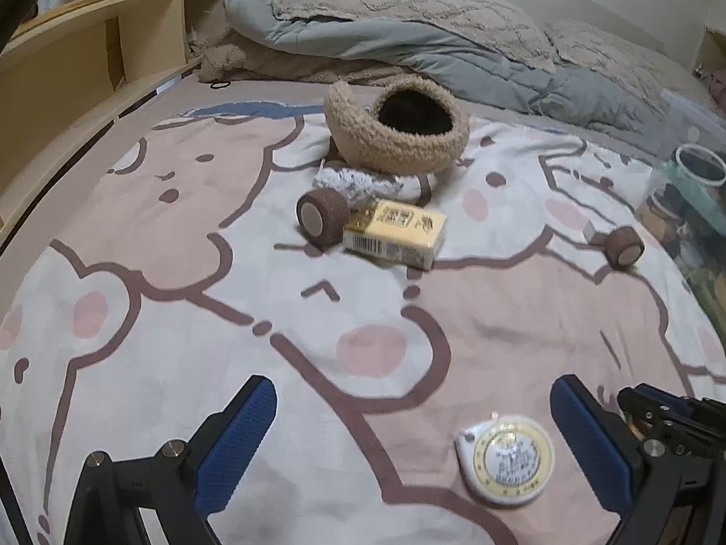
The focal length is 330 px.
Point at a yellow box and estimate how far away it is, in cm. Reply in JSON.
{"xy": [396, 234], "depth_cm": 24.4}
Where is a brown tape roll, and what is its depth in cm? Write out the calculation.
Pixel: (321, 216)
Edges: (311, 243), (331, 188)
Size in pixels = √((331 - 311)² + (243 - 188)²) = 59 px
Real size ≈ 4.9 cm
Distance from the camera = focal length × real size / size in pixels = 330 × 4.9 / 59 = 27.4 cm
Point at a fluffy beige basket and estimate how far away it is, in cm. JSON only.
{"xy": [398, 133], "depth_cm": 26.5}
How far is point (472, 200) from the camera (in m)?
0.325
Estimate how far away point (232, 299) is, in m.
0.212
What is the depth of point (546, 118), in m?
0.646
